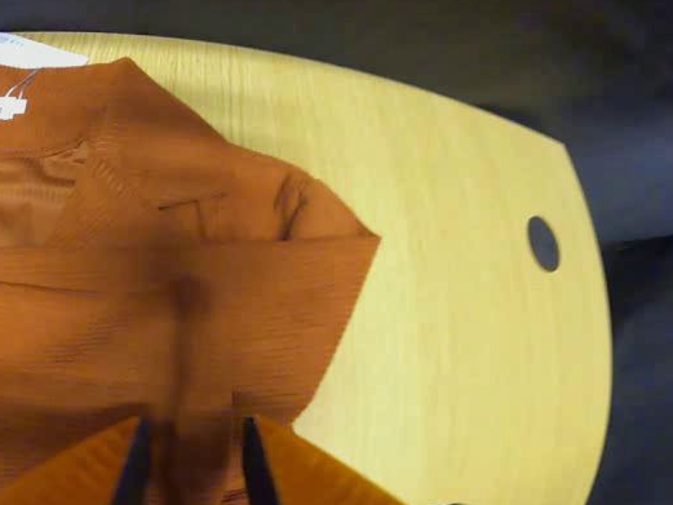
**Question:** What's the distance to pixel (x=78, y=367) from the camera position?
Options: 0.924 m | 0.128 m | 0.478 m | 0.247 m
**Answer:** 0.128 m

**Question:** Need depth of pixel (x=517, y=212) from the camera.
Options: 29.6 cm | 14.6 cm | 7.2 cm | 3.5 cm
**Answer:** 29.6 cm

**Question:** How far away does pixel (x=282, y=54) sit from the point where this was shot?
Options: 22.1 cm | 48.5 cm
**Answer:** 22.1 cm

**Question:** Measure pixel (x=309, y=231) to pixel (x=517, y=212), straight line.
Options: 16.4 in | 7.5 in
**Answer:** 7.5 in

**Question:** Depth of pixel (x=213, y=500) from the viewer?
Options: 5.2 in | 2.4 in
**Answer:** 5.2 in

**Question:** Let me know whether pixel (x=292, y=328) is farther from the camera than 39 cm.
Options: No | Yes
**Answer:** No

